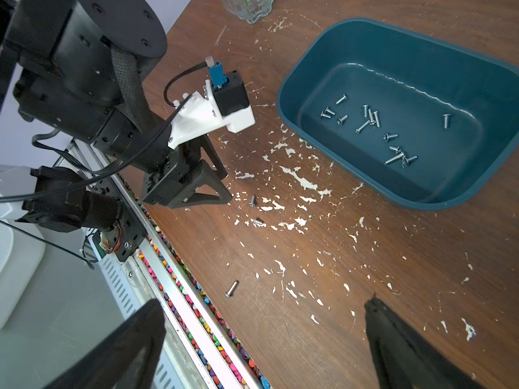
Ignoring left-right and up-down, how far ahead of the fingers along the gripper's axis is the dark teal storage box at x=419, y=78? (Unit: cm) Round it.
25 centimeters or so.
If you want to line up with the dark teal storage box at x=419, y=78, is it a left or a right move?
I'm going with right.
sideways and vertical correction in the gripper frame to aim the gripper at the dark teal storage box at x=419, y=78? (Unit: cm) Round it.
It's 20 centimeters right and 8 centimeters up in the gripper's frame.
